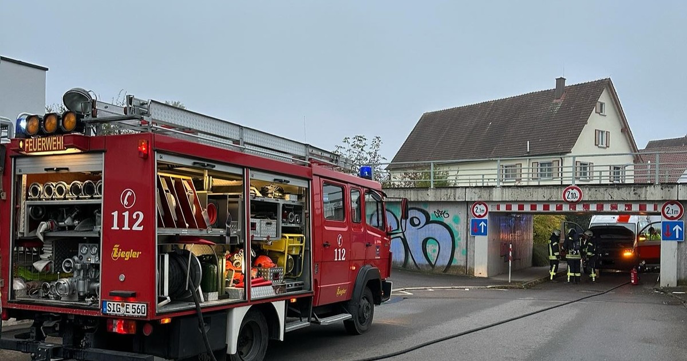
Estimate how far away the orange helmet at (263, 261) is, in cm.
767.6
